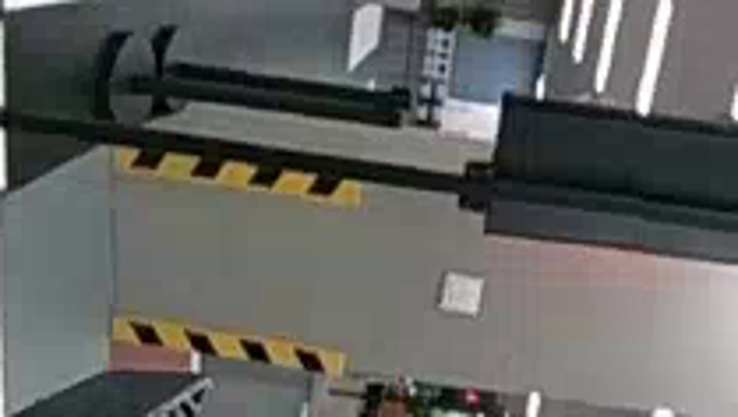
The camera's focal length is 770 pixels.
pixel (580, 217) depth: 6 ft
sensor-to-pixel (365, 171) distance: 6 ft
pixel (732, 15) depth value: 15 ft
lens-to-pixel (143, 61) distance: 9 ft
